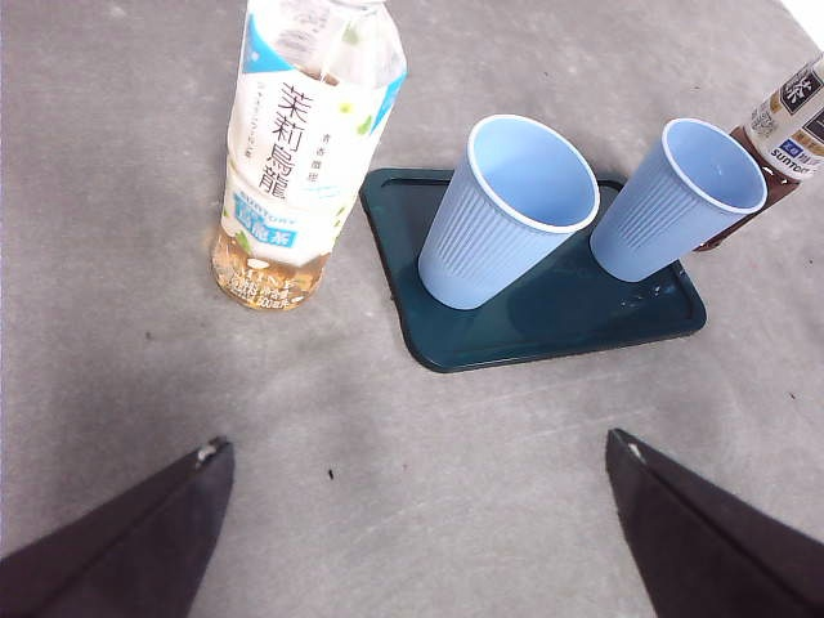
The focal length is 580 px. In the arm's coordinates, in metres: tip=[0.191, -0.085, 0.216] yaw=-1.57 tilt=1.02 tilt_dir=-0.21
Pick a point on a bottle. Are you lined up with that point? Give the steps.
Bottle: at (322, 71)
Where the gripper would land if lowered straight down: (289, 607)
Gap right in the picture ≈ -0.034 m (measured parallel to the ground, though from here the point appears right of the landing spot)
Gap up in the picture ≈ 0.150 m
Picture right, in the arm's axes = (cos(yaw), sin(yaw)) = (cos(-1.57), sin(-1.57)) = (0.001, -1.000)
Picture up, in the arm's axes = (-sin(yaw), cos(yaw)) = (1.000, 0.001)
Move = gap right * picture right + gap up * picture up = -0.034 * (0.001, -1.000) + 0.150 * (1.000, 0.001) = (0.150, 0.034) m
Target = tip + move = (0.191, -0.085) + (0.150, 0.034) = (0.341, -0.051) m
Length of the move = sqrt(0.150^2 + 0.034^2) = 0.154 m
Lined up (within 0.02 m)? 0.154 >= 0.02, so no
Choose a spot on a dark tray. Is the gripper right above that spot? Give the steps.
Dark tray: at (568, 308)
Where the gripper would land if lowered straight down: (289, 607)
Gap right in the picture ≈ 0.177 m
Gap up in the picture ≈ 0.207 m
Picture right, in the arm's axes = (cos(yaw), sin(yaw)) = (cos(-1.57), sin(-1.57)) = (0.001, -1.000)
Picture up, in the arm's axes = (-sin(yaw), cos(yaw)) = (1.000, 0.001)
Move = gap right * picture right + gap up * picture up = 0.177 * (0.001, -1.000) + 0.207 * (1.000, 0.001) = (0.207, -0.177) m
Target = tip + move = (0.191, -0.085) + (0.207, -0.177) = (0.398, -0.262) m
Length of the move = sqrt(0.207^2 + (-0.177)^2) = 0.272 m
Lined up (within 0.02 m)? 0.272 >= 0.02, so no
